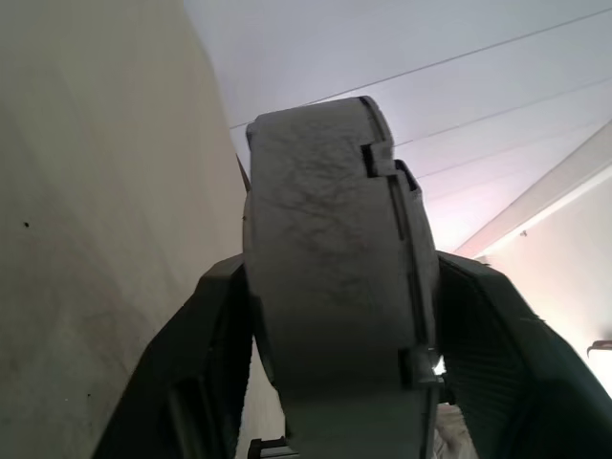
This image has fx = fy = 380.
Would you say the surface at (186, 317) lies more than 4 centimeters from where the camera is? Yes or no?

yes

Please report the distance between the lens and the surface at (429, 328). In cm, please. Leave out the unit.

7.1

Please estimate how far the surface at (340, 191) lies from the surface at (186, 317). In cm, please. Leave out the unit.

3.9

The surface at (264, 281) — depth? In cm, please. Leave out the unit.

7.3

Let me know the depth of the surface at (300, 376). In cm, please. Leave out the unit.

7.2

